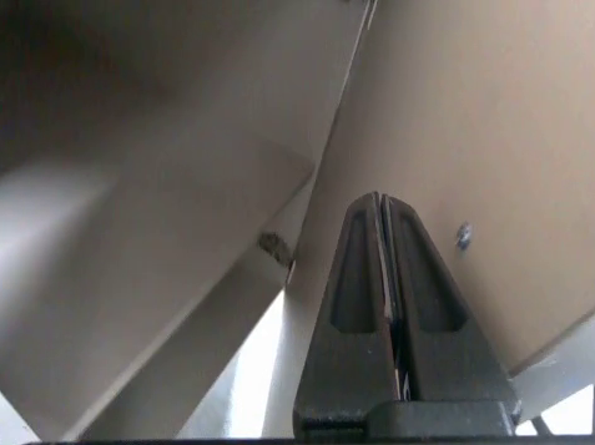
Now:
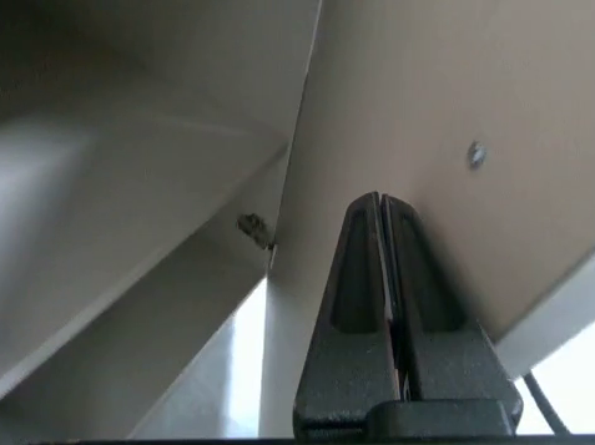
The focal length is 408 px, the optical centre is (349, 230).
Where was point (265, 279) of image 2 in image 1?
[282, 293]
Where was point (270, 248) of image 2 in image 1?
[289, 265]
